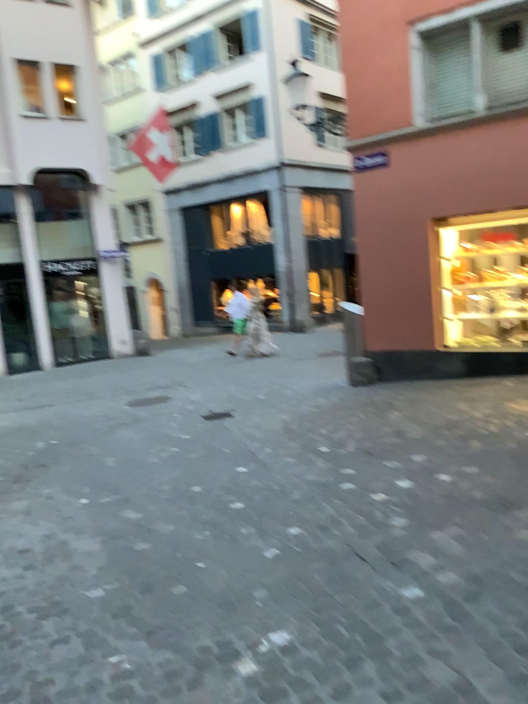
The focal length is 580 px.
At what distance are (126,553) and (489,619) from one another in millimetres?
2094

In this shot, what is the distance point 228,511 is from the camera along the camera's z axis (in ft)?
13.5

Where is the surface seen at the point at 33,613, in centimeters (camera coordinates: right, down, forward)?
(-114, 134, 290)

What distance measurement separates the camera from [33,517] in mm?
4359

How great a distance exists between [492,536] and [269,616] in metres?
1.41

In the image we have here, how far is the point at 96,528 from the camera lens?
401cm

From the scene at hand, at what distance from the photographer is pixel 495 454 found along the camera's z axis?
4777mm

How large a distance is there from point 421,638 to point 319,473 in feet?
8.04

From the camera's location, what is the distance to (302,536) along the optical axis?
3584mm

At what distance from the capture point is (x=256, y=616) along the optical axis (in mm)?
2684

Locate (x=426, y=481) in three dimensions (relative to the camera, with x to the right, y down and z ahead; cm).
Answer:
(121, 102, 434)

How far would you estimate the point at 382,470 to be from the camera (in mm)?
4715

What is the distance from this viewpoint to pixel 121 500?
4.55m

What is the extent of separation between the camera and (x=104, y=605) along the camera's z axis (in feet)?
9.57

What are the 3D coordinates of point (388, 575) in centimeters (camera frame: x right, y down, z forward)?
(64, 117, 297)
